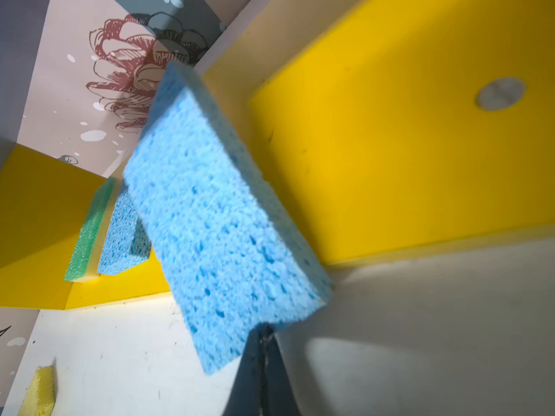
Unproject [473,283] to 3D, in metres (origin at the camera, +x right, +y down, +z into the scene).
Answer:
(0.054, 0.020, 0.071)

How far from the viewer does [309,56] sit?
13.0 cm

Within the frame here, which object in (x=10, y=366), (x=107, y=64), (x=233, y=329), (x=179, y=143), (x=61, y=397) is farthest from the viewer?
(x=10, y=366)

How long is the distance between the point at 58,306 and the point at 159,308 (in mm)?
257

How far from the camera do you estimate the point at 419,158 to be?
0.078 m

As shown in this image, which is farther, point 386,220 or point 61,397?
point 61,397

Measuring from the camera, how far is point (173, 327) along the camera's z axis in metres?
0.155

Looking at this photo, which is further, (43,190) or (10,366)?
(10,366)

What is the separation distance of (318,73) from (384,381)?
12.3cm

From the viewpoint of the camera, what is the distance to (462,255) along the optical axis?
74mm

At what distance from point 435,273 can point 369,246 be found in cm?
2.0

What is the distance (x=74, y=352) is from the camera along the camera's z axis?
10.45 inches

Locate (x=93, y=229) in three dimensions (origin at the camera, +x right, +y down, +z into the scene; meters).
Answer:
(-0.213, 0.023, 0.260)

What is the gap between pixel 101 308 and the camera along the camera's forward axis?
0.254 metres

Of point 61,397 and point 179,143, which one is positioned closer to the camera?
point 179,143

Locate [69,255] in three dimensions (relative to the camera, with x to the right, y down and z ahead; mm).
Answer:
(-307, 65, 328)

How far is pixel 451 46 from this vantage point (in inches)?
3.25

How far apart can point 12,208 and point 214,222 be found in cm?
37.3

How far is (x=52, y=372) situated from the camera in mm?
293

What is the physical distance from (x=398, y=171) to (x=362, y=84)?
43 millimetres

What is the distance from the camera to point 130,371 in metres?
0.172

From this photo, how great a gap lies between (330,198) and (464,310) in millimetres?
50

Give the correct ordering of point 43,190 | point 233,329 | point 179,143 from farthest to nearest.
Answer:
1. point 43,190
2. point 179,143
3. point 233,329
